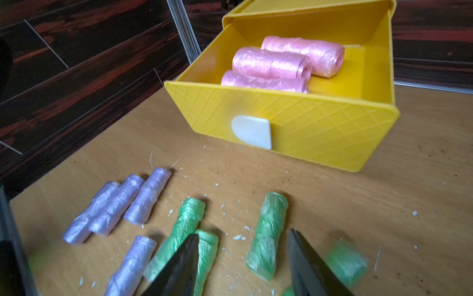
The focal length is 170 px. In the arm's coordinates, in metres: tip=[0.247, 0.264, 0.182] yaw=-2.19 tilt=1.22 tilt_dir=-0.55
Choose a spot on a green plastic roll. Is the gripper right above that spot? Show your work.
Green plastic roll: pixel (261, 253)
Going straight down, the gripper lands at: (263, 279)
Gap right in the picture ≈ 0.001 m
Gap up in the picture ≈ 0.024 m
Picture right, in the arm's axes = (cos(yaw), sin(yaw)) = (cos(-2.19), sin(-2.19)) = (-0.580, -0.814)
Picture up, in the arm's axes = (-sin(yaw), cos(yaw)) = (0.814, -0.580)
Move = gap right * picture right + gap up * picture up = 0.001 * (-0.580, -0.814) + 0.024 * (0.814, -0.580) = (0.019, -0.015) m
Goal = tip + move = (0.247, 0.264) + (0.019, -0.015) = (0.266, 0.249) m
Distance to move = sqrt(0.019^2 + (-0.015)^2) = 0.024 m
Lined up (within 0.02 m)? 0.024 >= 0.02, so no
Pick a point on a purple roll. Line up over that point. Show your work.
Purple roll: pixel (137, 215)
Going straight down, the gripper lands at: (263, 279)
Gap right in the picture ≈ -0.212 m
Gap up in the picture ≈ 0.086 m
Picture right, in the arm's axes = (cos(yaw), sin(yaw)) = (cos(-2.19), sin(-2.19)) = (-0.580, -0.814)
Picture up, in the arm's axes = (-sin(yaw), cos(yaw)) = (0.814, -0.580)
Move = gap right * picture right + gap up * picture up = -0.212 * (-0.580, -0.814) + 0.086 * (0.814, -0.580) = (0.193, 0.123) m
Goal = tip + move = (0.247, 0.264) + (0.193, 0.123) = (0.440, 0.387) m
Distance to move = sqrt(0.193^2 + 0.123^2) = 0.229 m
Lined up before the move (within 0.02 m)? 0.229 >= 0.02, so no
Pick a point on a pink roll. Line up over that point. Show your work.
Pink roll: pixel (257, 63)
Going straight down, the gripper lands at: (263, 279)
Gap right in the picture ≈ 0.022 m (measured in the arm's xy plane; from this camera angle, the point appears left of the landing spot)
Gap up in the picture ≈ 0.183 m
Picture right, in the arm's axes = (cos(yaw), sin(yaw)) = (cos(-2.19), sin(-2.19)) = (-0.580, -0.814)
Picture up, in the arm's axes = (-sin(yaw), cos(yaw)) = (0.814, -0.580)
Move = gap right * picture right + gap up * picture up = 0.022 * (-0.580, -0.814) + 0.183 * (0.814, -0.580) = (0.136, -0.124) m
Goal = tip + move = (0.247, 0.264) + (0.136, -0.124) = (0.383, 0.140) m
Distance to move = sqrt(0.136^2 + (-0.124)^2) = 0.184 m
Lined up before the move (within 0.02 m)? 0.184 >= 0.02, so no
